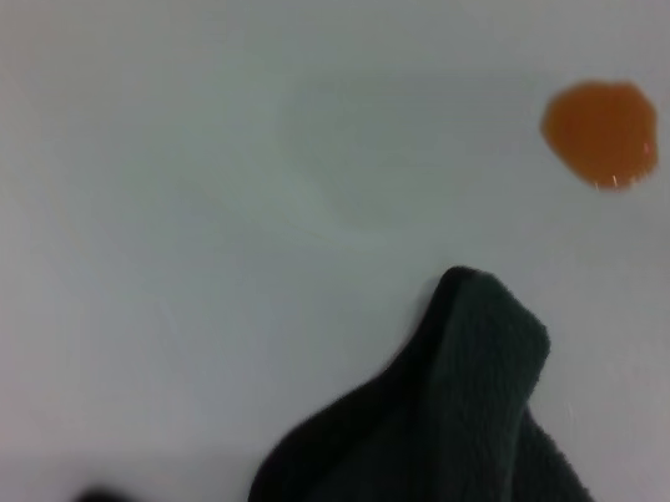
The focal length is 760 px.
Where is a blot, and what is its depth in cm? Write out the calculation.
Pixel: (602, 133)
Endpoints: (543, 135), (656, 135)
Size in the image = 656 - 543 = 113 px
Physical size ≈ 4.0 cm
Distance = focal length · physical size / size in the image = 760 · 4.0 / 113 = 26.9 cm
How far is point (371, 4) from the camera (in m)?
0.291
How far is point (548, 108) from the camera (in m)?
0.271
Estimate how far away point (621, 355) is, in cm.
22.9
